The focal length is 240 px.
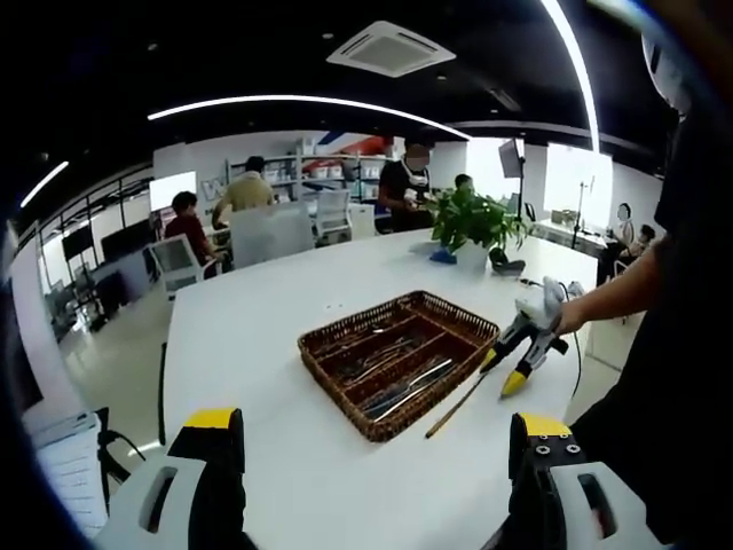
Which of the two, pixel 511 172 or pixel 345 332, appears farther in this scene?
pixel 511 172

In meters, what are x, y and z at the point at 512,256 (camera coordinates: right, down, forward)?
(0.674, -0.196, 1.075)

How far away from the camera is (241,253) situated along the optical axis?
1108 millimetres

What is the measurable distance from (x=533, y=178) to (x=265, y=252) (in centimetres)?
516.5

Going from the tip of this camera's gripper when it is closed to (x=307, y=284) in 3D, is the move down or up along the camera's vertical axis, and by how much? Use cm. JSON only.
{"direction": "up", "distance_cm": 8.3}

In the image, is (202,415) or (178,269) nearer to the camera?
(202,415)

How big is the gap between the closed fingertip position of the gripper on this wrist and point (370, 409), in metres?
0.254

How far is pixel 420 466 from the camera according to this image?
26.1 centimetres

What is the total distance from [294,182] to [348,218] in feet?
6.364

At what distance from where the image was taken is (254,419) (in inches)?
11.95

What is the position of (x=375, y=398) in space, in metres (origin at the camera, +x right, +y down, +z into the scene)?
(-0.006, 0.166, 0.364)

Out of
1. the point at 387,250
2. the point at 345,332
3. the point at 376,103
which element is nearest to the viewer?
the point at 345,332

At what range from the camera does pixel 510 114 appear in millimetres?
3295

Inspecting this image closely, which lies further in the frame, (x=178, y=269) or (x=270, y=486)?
(x=178, y=269)

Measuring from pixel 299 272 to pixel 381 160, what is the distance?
4.753 m

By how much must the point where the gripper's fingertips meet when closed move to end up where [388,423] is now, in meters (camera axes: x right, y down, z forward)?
(0.016, 0.120, 0.164)

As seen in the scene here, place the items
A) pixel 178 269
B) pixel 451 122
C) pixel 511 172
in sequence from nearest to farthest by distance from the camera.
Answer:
pixel 178 269 < pixel 511 172 < pixel 451 122

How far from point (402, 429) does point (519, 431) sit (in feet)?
0.898

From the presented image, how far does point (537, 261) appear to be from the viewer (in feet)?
3.409

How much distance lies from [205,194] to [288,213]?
3.772m

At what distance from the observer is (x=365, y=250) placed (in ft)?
3.482

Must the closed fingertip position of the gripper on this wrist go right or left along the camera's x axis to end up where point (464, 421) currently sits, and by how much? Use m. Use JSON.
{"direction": "right", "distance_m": 0.137}

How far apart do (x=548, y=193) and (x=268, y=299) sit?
5.244m

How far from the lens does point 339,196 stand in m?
2.859

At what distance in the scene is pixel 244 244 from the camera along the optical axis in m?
1.109

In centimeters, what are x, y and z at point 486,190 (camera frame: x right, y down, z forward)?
(232.2, -225.5, 450.9)

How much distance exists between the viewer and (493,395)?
0.364m
